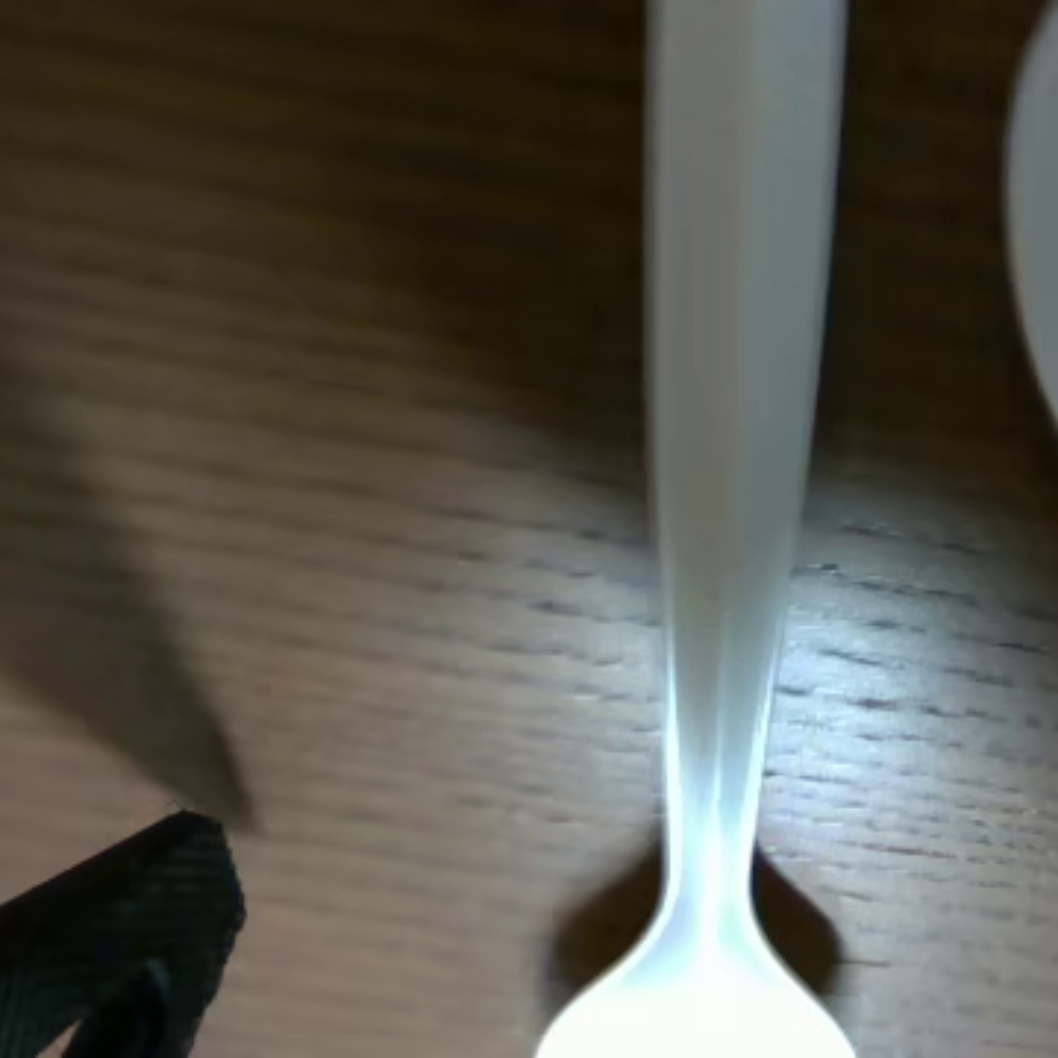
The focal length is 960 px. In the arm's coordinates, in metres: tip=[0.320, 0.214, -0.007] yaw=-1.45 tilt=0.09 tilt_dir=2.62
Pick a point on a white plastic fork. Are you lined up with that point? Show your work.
White plastic fork: at (700, 997)
Spot straight below the gripper: (646, 841)
Error right in the picture ~ 0.007 m
Error up in the picture ~ -0.019 m
Picture right, in the arm's axes = (cos(yaw), sin(yaw)) = (cos(-1.45), sin(-1.45)) = (0.121, -0.993)
Picture up, in the arm's axes = (-sin(yaw), cos(yaw)) = (0.993, 0.121)
Move = error right * picture right + error up * picture up = 0.007 * (0.121, -0.993) + (-0.019) * (0.993, 0.121) = (-0.018, -0.009) m
New position = tip + move = (0.320, 0.214) + (-0.018, -0.009) = (0.302, 0.205) m
Length of the move = sqrt((-0.018)**2 + (-0.009)**2) = 0.02012 m
Lined up (within 0.02 m)? 0.02012 >= 0.02, so no
